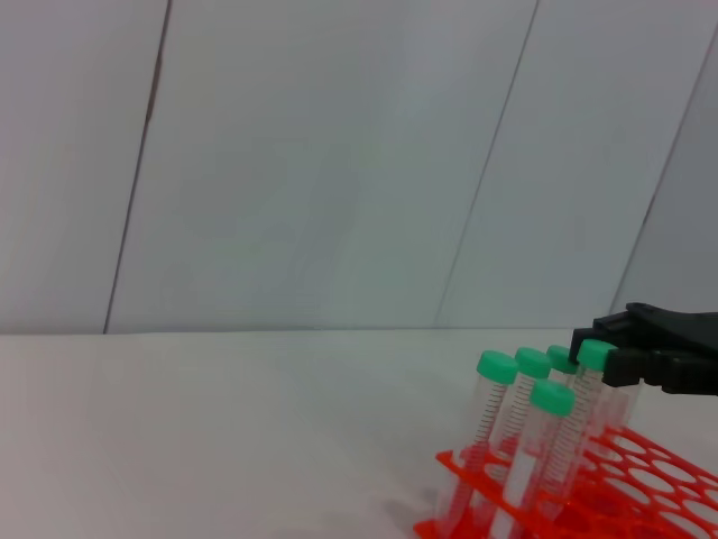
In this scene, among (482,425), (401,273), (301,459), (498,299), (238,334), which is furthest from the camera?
(498,299)

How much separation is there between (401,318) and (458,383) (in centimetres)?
12.2

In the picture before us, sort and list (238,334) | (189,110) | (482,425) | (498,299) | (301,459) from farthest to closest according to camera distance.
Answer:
(498,299) > (238,334) > (189,110) > (301,459) > (482,425)

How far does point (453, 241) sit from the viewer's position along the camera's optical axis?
0.76m

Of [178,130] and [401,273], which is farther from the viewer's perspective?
[401,273]

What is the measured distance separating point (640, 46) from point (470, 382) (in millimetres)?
464

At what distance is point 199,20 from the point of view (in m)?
0.51

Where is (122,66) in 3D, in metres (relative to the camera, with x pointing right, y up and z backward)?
(-0.162, 0.146, -0.490)

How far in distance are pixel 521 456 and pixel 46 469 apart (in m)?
0.25

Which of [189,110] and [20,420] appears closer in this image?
[20,420]

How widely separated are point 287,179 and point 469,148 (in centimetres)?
22.0

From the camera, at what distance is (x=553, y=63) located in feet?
2.44

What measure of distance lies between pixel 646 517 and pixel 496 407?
0.349 feet

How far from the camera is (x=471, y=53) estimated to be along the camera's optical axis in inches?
26.49

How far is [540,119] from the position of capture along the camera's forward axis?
767 mm

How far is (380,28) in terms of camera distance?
0.60 m

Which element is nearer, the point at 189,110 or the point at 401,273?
the point at 189,110

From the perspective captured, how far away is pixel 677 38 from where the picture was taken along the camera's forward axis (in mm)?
858

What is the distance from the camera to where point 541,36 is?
720mm

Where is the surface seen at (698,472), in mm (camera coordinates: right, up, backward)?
(232, -134, -462)

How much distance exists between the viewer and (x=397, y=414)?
1.816 feet

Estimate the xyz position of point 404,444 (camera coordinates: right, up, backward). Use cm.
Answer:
(3.9, -12.8, -50.9)

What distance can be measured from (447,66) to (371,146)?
109mm
